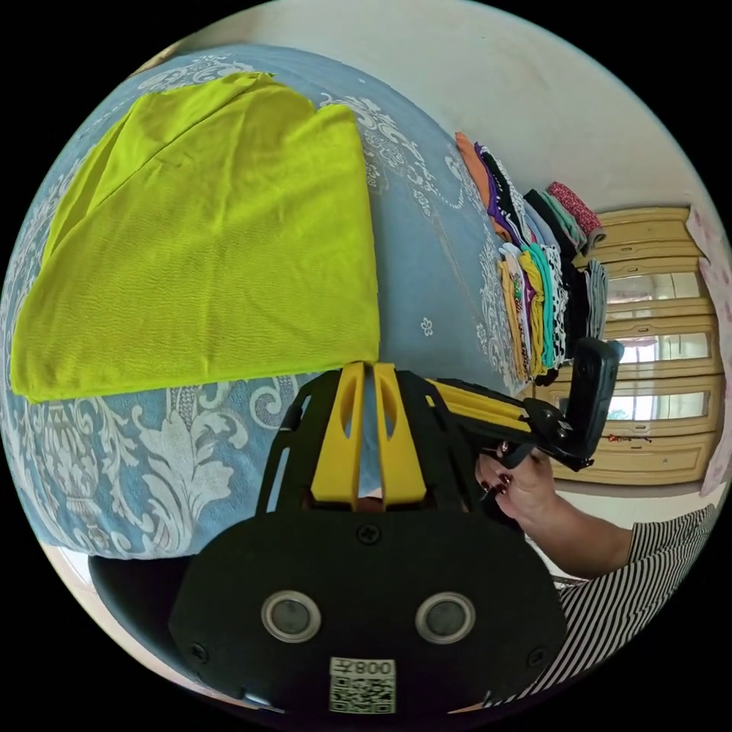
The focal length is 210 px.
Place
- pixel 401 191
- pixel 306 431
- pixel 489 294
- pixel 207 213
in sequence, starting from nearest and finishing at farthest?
1. pixel 306 431
2. pixel 207 213
3. pixel 401 191
4. pixel 489 294

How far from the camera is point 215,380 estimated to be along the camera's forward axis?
0.408 feet

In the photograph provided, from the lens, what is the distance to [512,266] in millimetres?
518

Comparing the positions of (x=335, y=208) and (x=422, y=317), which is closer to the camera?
(x=335, y=208)

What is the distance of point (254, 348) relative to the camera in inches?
5.41

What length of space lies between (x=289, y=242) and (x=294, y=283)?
3.7 centimetres

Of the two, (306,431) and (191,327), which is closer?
(306,431)

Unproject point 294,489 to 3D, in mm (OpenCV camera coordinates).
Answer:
(-24, 39, 62)

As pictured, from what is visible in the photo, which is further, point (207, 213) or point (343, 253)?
point (343, 253)

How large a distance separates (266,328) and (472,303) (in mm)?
391

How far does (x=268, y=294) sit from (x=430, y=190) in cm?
43.6

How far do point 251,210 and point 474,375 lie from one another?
0.399 meters

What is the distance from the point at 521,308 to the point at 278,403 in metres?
0.672

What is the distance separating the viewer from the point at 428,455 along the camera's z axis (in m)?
0.073

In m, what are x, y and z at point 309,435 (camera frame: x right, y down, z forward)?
(-0.023, 0.025, 0.080)

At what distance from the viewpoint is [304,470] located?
6.8 centimetres

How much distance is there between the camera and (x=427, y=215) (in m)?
0.320

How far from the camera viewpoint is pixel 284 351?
0.148 m

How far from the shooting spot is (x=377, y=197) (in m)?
0.246

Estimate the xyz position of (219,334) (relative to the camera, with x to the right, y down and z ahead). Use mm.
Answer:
(-101, -26, 124)

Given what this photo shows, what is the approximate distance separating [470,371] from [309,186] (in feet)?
1.175

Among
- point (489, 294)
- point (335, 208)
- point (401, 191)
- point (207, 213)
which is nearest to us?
point (207, 213)

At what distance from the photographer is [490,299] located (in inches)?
18.03
